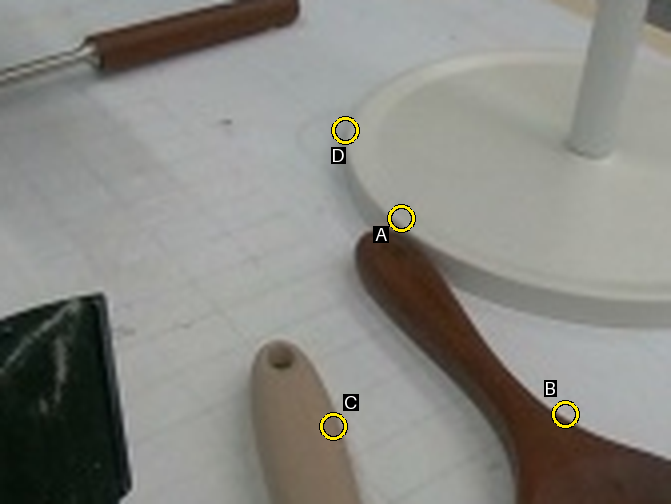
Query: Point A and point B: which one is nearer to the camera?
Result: Point B, it seems.
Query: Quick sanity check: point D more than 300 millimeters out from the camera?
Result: Yes
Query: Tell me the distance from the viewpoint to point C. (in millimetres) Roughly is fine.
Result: Point C sits about 234 millimeters away.
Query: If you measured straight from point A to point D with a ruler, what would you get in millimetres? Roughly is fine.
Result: The distance is about 93 millimeters.
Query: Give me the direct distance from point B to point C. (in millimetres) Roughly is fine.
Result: Around 72 millimeters.
